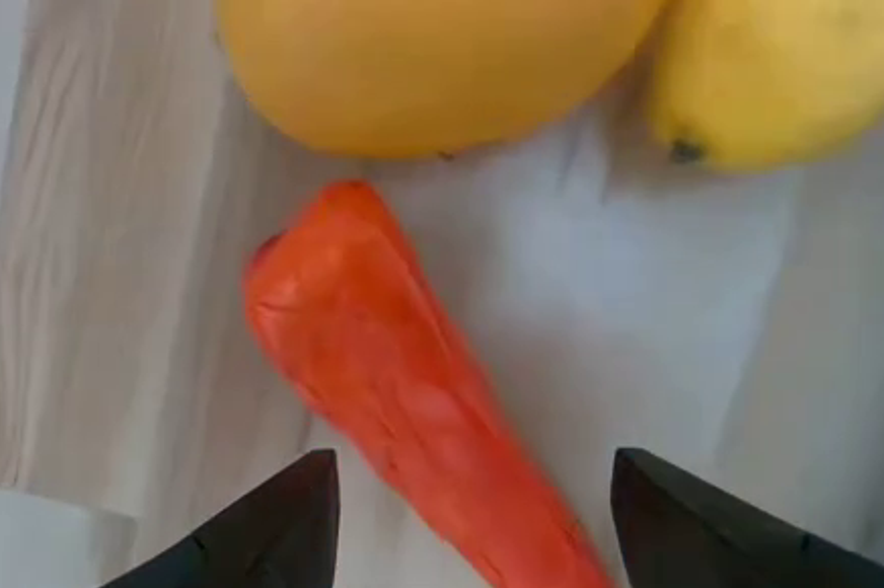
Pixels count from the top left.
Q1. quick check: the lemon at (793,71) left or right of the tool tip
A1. Right

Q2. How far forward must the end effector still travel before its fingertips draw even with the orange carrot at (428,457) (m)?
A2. 0.020 m

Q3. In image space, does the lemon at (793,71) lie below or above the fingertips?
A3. Above

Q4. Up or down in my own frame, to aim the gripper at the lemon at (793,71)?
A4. Up

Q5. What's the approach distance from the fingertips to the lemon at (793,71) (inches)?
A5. 0.9 in

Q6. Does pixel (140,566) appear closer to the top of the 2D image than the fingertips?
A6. No

